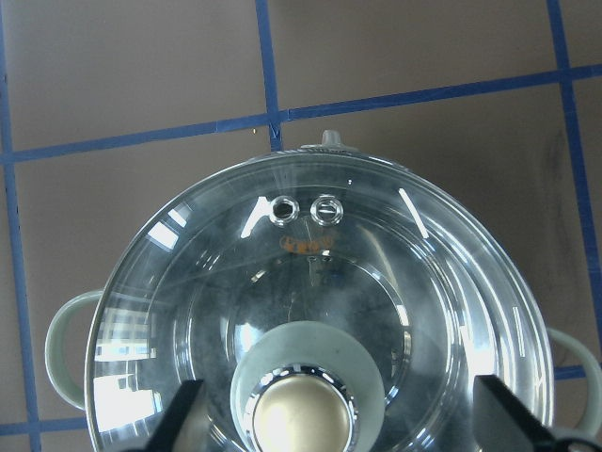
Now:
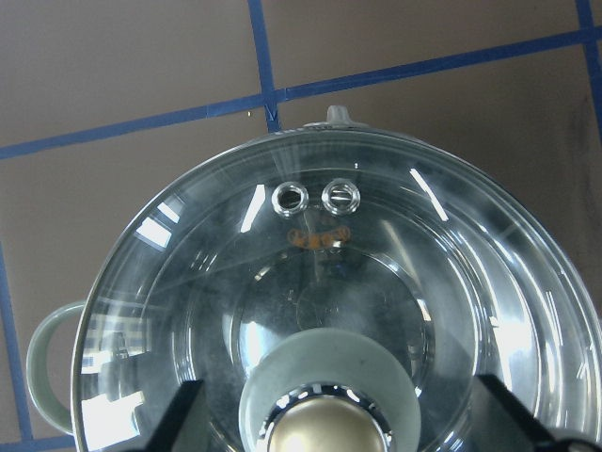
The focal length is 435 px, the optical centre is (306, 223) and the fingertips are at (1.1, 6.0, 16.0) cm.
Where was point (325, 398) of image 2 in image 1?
[303, 376]
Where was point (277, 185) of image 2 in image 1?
[274, 197]
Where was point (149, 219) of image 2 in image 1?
[159, 224]
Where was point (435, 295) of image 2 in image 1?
[412, 302]
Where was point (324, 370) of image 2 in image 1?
[304, 355]
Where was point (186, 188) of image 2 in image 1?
[195, 197]
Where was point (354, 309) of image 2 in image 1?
[339, 312]
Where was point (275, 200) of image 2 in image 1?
[271, 210]
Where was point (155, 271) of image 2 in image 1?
[162, 269]
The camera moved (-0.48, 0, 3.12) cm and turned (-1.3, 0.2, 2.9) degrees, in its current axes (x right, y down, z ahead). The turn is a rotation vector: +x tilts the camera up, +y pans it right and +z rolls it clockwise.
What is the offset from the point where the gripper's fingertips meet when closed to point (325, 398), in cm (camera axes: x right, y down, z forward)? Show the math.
Same point in image 1: (303, 376)
Lens distortion: small
Corrected for the turn = (303, 376) rotated by (1.3, -0.2, -2.9) degrees = (309, 365)
Parallax in y = 365 − 398 = -33 px
Pixels from centre = 365 − 223 = 142 px
Depth = (focal length × move down − pixels from centre × move ahead) / parallax = (435 × 0 − 142 × 3.12) / (-33) = (0 − 443.04) / (-33) = -443.04 / (-33) = 13.4 cm
Right of the camera = (x − centre x) × depth / focal length = (325 − 306) × 13.4 / 435 = 0.6 cm
Down from the camera = (y − centre y) × depth / focal length = (398 − 223) × 13.4 / 435 = 5.4 cm
From the fingertips = (right, down, depth) − fingertips = (0.6, 5.4, 13.4) − (1.1, 6.0, 16.0) = (-0.5, -0.6, -2.6) cm
Between the fingers? yes
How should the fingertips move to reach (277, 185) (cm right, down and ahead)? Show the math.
Same point in image 1: (274, 197)
Lens distortion: small
Corrected for the turn = (274, 197) rotated by (1.3, -0.2, -2.9) degrees = (271, 189)
Parallax in x = 271 − 277 = -6 px, too small to triangulate
Depth by eye ≈ 21.4 cm
Right of the camera = (x − centre x) × depth / focal length = (277 − 306) × 21.4 / 435 = -1.4 cm
Down from the camera = (y − centre y) × depth / focal length = (185 − 223) × 21.4 / 435 = -1.9 cm
From the fingertips = (right, down, depth) − fingertips = (-1.4, -1.9, 21.4) − (1.1, 6.0, 16.0) = (-2.5, -7.9, 5.4) cm
Between the fingers? no
